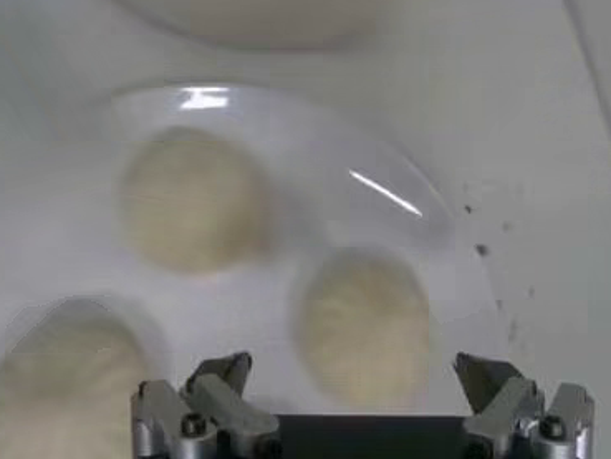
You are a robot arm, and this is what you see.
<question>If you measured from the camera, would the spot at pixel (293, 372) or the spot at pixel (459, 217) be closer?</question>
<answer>The spot at pixel (293, 372)</answer>
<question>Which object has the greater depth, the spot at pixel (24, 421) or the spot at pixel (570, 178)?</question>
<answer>The spot at pixel (570, 178)</answer>
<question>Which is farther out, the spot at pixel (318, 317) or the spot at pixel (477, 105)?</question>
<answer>The spot at pixel (477, 105)</answer>
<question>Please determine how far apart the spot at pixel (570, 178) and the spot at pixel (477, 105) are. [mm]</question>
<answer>Roughly 85 mm</answer>
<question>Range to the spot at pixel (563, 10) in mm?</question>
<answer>Roughly 420 mm</answer>
